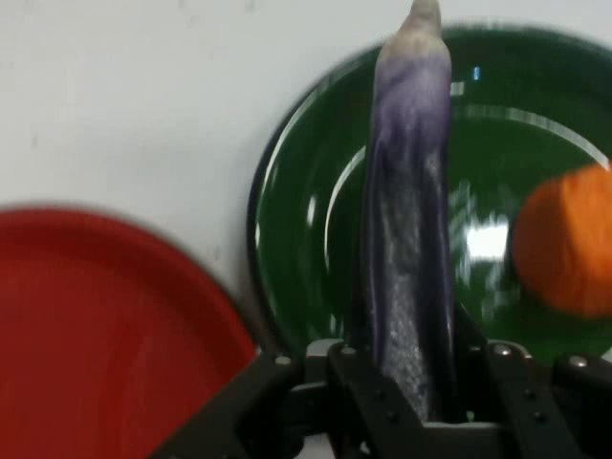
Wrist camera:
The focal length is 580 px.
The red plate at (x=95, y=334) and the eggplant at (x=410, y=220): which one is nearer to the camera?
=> eggplant
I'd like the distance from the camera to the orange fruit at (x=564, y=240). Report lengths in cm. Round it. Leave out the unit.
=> 24
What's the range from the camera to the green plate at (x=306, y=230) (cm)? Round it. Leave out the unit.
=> 29
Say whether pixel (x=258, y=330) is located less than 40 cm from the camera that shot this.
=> yes
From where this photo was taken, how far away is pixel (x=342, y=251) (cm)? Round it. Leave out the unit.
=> 29
